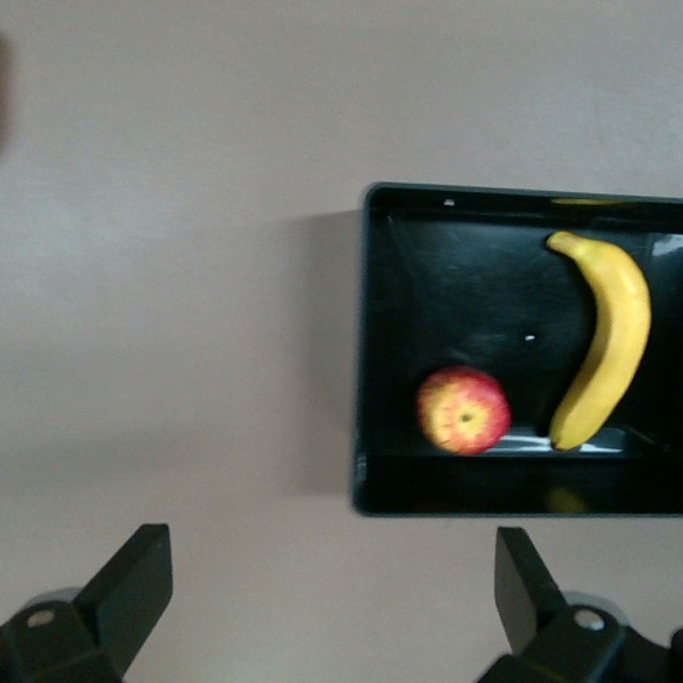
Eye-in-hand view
To set a sponge in the opposite half of the image from the apple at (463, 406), should the robot put it in the left or right half?
Left.
If the image were rotated by two quarter turns, would the banana sit on the right or left?
Left.
Trimming a strip off just one side edge, which side, left or right, would you crop to cut out the apple but keep the banana?
Left.
After mirroring the image top-to-bottom, which would appear higher, the banana or the apple?
The apple.
